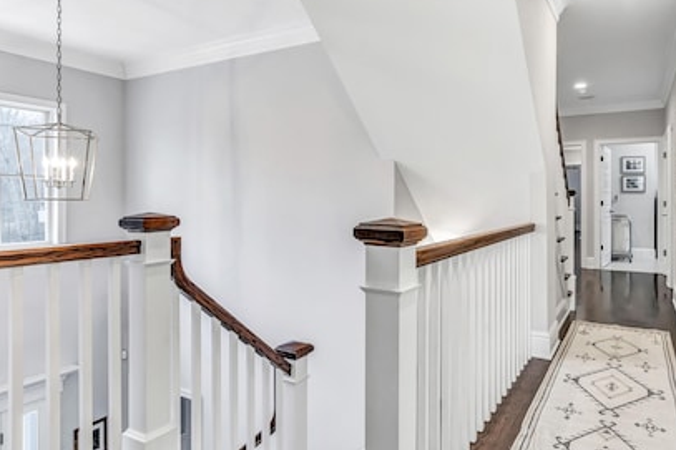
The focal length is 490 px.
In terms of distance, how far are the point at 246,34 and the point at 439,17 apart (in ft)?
7.34

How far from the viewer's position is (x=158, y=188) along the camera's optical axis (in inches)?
203

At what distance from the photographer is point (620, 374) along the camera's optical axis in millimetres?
2781

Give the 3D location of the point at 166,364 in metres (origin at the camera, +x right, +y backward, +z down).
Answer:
(-0.65, -1.97, 0.54)

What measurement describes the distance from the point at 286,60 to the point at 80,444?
329cm

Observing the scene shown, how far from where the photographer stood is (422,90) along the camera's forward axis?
3.05 meters

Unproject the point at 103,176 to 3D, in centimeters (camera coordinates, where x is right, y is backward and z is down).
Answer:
(-235, -524, -49)

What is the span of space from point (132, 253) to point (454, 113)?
2.09 m

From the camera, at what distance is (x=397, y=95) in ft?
10.4

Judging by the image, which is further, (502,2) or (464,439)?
(502,2)

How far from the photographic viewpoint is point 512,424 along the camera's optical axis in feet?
7.39

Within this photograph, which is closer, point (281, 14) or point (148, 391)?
point (148, 391)

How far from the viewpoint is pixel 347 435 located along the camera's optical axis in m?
4.00

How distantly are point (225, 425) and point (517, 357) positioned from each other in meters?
2.70

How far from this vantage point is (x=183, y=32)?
14.2 feet

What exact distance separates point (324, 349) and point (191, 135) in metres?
2.43

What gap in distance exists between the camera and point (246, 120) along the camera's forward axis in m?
4.50

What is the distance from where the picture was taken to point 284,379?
255 cm

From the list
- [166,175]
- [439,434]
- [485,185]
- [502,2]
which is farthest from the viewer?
[166,175]

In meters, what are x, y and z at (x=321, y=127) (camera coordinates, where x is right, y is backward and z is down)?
(-0.12, -4.07, -0.81)

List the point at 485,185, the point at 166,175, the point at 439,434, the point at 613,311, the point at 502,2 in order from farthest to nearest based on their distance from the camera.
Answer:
the point at 166,175, the point at 613,311, the point at 485,185, the point at 502,2, the point at 439,434

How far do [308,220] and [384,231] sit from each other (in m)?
2.91

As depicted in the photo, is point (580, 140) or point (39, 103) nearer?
point (39, 103)
